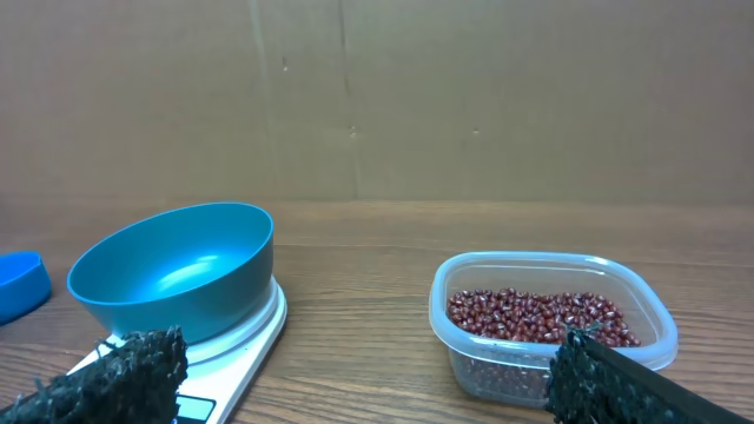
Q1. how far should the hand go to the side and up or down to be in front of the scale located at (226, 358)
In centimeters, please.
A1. left 12.2 centimeters, then down 17.0 centimeters

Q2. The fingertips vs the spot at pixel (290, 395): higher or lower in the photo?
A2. higher

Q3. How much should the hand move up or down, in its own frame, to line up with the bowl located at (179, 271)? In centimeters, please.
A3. down 15.2 centimeters

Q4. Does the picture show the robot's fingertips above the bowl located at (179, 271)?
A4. no

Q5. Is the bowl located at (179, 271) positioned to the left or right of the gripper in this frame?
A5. left

